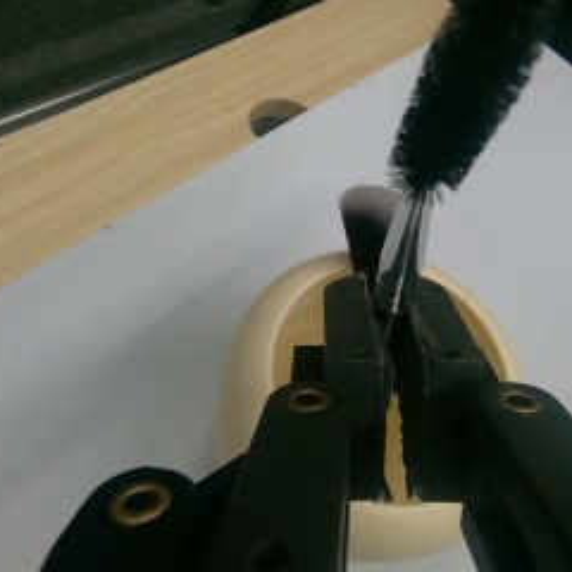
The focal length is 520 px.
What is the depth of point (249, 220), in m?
0.291
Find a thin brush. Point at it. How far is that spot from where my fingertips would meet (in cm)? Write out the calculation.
Where the fingertips would meet: at (380, 320), depth ≈ 11.4 cm
Thin brush: at (489, 41), depth ≈ 7.1 cm
Forward = object depth - fingertip depth = 7.1 - 11.4 = -4.3 cm
Right of the fingertips ≈ 1.2 cm
Down from the fingertips ≈ -4.1 cm
Distance = √(forward² + right² + down²) = √((-4.3)² + 1.2² + (-4.1)²) = 6.1 cm
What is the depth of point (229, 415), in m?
0.153
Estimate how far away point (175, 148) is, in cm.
32.8
